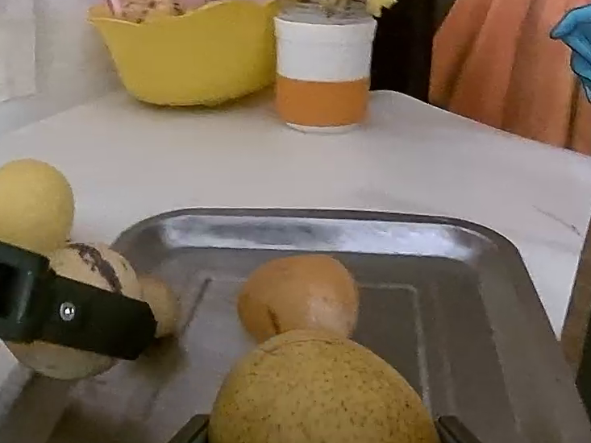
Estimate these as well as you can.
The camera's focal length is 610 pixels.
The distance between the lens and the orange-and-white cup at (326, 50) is 17.8 in.
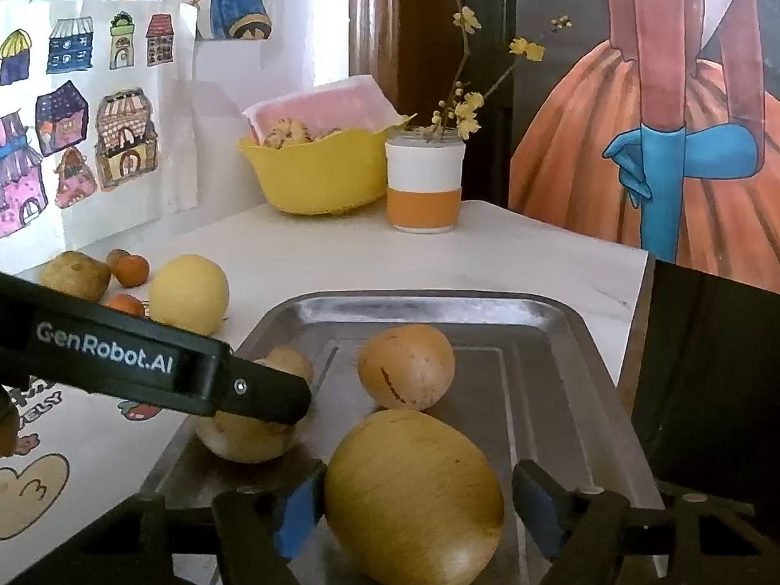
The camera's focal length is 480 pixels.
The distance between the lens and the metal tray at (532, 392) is 9.7 in.
